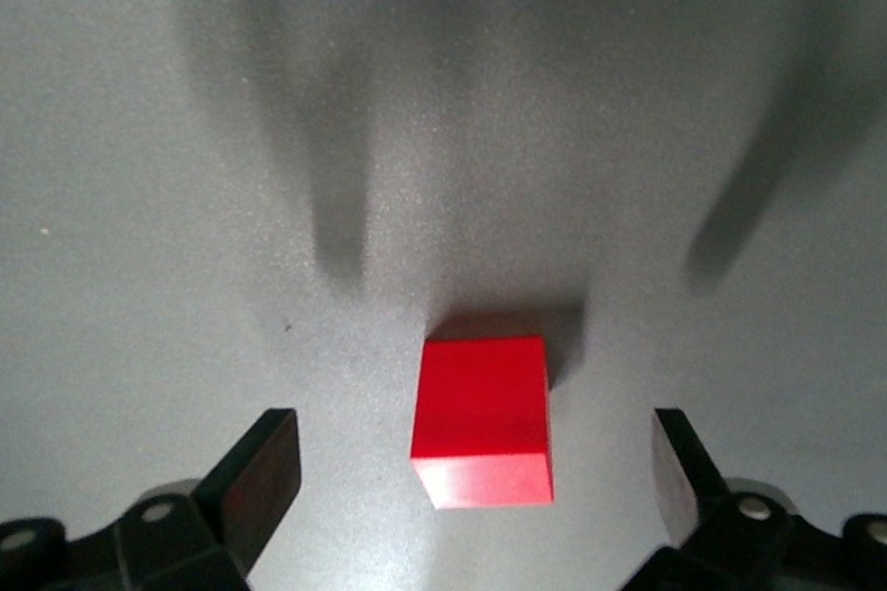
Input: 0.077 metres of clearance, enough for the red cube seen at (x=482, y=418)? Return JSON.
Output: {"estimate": true}
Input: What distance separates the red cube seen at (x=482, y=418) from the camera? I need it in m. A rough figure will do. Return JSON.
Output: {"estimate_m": 0.15}
